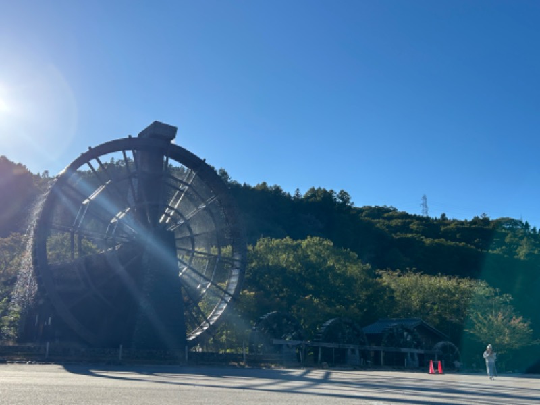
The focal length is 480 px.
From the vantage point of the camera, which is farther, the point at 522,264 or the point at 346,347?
the point at 522,264

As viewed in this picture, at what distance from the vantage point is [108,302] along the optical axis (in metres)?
19.4

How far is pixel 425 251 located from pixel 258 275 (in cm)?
3665

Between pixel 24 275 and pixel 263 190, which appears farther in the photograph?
pixel 263 190

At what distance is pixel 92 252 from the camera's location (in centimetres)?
2909

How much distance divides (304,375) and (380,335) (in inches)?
619

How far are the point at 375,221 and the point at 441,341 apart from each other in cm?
4614

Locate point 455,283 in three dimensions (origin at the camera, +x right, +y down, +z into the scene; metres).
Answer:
(15.20, 6.67, 39.62)

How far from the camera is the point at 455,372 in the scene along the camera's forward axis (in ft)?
79.4

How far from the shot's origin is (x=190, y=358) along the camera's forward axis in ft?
55.7

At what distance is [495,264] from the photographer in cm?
5375

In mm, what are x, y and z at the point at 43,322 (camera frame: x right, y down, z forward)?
(-8656, 4580, 18469)

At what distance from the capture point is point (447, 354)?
29484mm

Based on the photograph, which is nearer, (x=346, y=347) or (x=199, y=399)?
(x=199, y=399)

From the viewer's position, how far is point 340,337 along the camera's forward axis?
939 inches

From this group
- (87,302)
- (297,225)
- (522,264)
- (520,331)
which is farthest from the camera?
(297,225)

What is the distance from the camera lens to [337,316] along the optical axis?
27.6m

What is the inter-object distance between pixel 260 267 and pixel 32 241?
51.9ft

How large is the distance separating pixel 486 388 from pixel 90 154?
1631cm

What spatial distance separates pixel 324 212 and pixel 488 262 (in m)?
23.1

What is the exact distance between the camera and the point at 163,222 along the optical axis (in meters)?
22.7

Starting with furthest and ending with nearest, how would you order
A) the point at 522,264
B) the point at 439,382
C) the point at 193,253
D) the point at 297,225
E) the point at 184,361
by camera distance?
the point at 297,225 → the point at 522,264 → the point at 193,253 → the point at 184,361 → the point at 439,382

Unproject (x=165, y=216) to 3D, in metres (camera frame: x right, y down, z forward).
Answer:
(-4.94, 0.65, 22.73)
